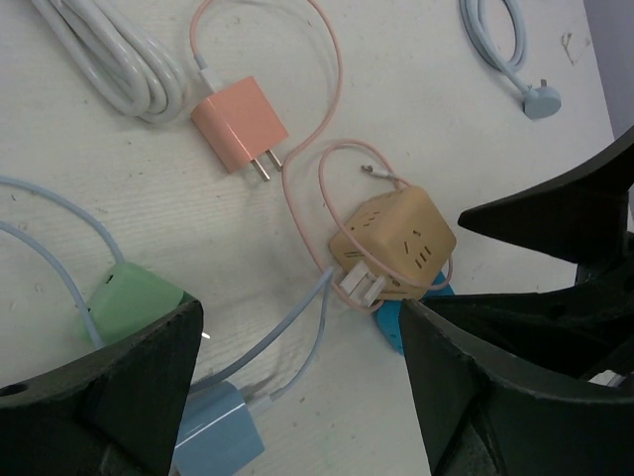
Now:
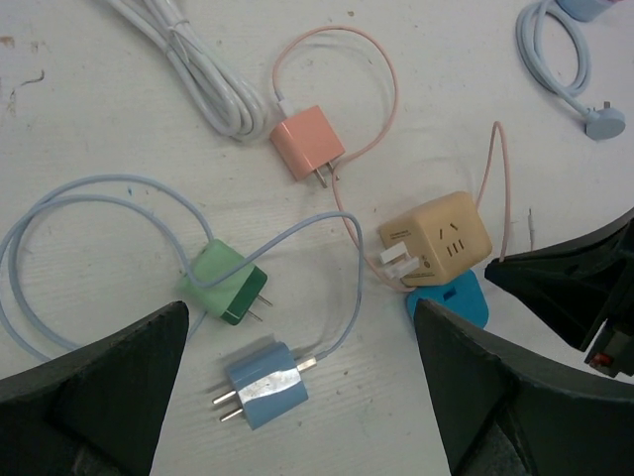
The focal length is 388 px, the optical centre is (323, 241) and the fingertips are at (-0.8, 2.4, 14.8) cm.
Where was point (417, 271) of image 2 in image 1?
[385, 289]
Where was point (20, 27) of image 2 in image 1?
out of view
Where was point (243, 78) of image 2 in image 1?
[149, 36]
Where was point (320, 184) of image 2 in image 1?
[259, 177]
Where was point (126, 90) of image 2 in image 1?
out of view
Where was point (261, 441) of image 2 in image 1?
out of view
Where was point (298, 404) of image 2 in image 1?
[253, 458]
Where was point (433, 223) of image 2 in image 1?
[395, 236]
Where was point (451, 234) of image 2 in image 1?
[416, 243]
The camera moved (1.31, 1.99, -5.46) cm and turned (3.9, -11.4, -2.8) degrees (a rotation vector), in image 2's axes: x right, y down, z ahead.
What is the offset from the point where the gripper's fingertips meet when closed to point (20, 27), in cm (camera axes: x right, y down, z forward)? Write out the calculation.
Same point in image 1: out of view, so can't triangulate
Depth by eye: about 24.7 cm
Right of the camera: about -19.5 cm
Down from the camera: about -13.8 cm
Offset = (right, down, depth) - fingertips = (-19.5, -13.8, 24.7) - (-0.8, 2.4, 14.8) = (-18.7, -16.2, 9.9) cm
Would closing now pinch that exact spot? no
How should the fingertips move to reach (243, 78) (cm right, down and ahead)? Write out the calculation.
Same point in image 1: (149, 36)
Lens distortion: small
Corrected for the turn = (149, 36) rotated by (-3.9, 11.4, 2.8) degrees = (247, 74)
Parallax in x = 247 - 243 = 4 px, too small to triangulate
Depth by eye: about 26.1 cm
Right of the camera = (x - centre x) * depth / focal length = (243 - 323) * 26.1 / 388 = -5.4 cm
Down from the camera = (y - centre y) * depth / focal length = (78 - 241) * 26.1 / 388 = -11.0 cm
Offset = (right, down, depth) - fingertips = (-5.4, -11.0, 26.1) - (-0.8, 2.4, 14.8) = (-4.6, -13.4, 11.3) cm
Would closing now pinch that exact spot? no
